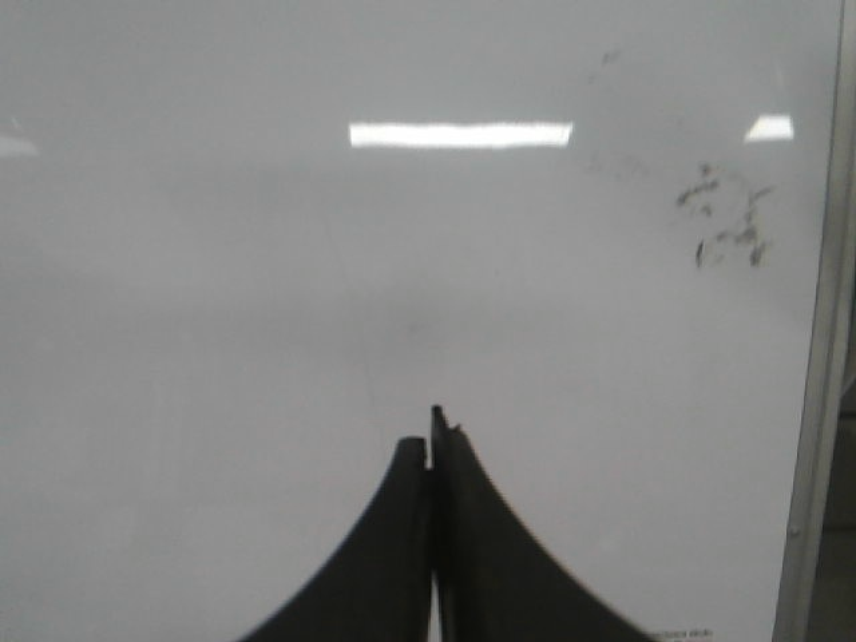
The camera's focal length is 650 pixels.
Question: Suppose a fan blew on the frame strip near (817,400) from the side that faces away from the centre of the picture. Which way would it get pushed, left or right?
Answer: left

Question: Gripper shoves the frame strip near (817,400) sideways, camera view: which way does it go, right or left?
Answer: right

